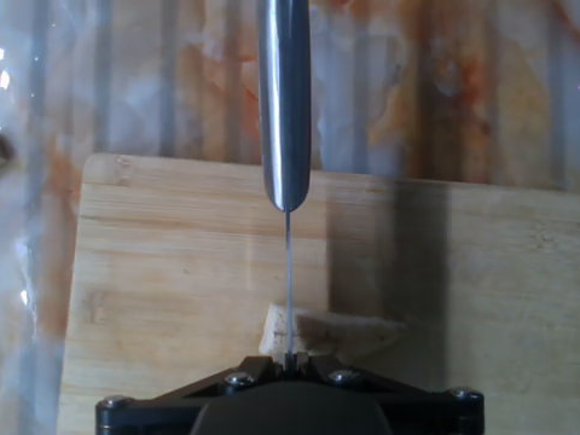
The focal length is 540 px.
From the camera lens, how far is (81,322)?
0.317m

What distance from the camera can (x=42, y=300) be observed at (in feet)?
1.094

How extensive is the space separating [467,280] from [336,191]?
91 mm

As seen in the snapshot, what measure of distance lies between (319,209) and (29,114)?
18.8 cm

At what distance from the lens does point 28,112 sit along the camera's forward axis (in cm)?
33.9

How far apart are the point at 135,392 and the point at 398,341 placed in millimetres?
152

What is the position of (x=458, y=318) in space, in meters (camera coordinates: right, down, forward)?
(0.097, 0.058, 0.313)

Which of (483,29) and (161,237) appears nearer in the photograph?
(161,237)

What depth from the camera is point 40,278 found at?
0.334 m

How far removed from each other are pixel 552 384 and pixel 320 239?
0.156m

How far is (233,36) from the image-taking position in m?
0.340

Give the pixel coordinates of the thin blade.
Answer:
(289,284)

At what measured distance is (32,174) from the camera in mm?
337

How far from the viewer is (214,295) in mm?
316

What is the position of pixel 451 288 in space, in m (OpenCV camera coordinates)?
(0.093, 0.041, 0.314)

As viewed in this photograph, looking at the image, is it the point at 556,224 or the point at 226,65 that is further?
the point at 226,65

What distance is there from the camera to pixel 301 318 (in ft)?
1.023
